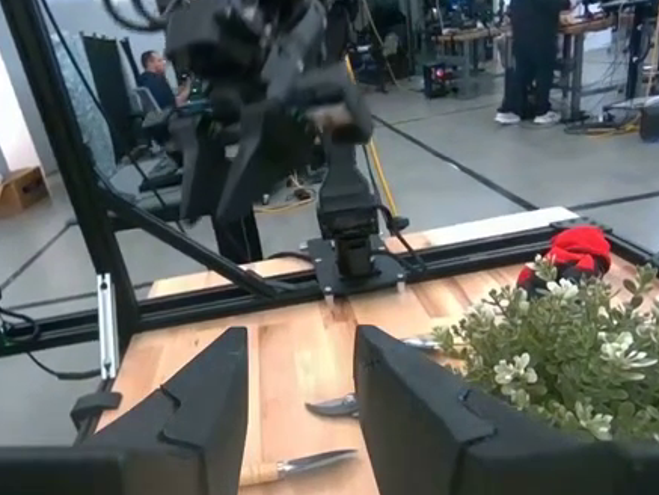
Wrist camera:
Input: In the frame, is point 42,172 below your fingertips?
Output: No
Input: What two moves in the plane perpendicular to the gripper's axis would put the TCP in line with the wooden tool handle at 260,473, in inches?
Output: 0.4 in left, 11.5 in down
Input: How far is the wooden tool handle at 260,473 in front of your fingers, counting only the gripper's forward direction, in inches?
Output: Around 10.5 in
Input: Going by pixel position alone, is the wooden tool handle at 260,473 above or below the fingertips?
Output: Below
